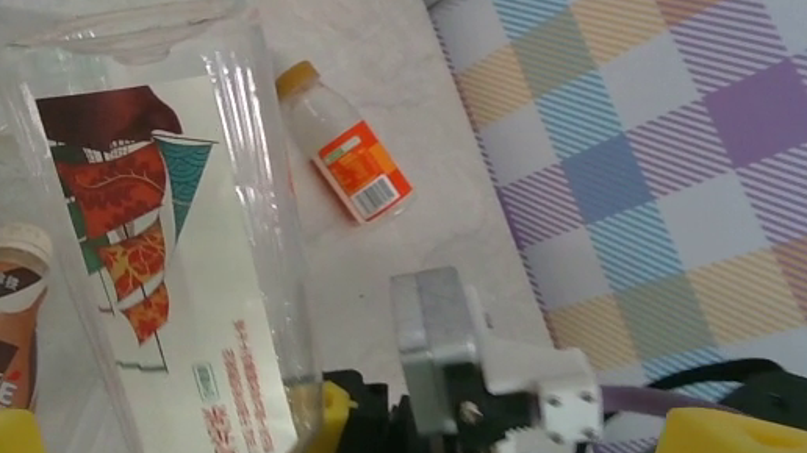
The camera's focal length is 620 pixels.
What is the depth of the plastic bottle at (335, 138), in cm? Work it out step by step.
Actual span ~ 15.4 cm
Edges: (284, 72), (393, 213)
Span in the image = sqrt((393 - 284)**2 + (213 - 72)**2) = 178 px
Depth = focal length * actual span / span in the image = 620 * 15.4 / 178 = 53.6 cm
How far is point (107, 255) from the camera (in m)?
0.146
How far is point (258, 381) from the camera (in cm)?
16.3
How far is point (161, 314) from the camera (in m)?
0.152
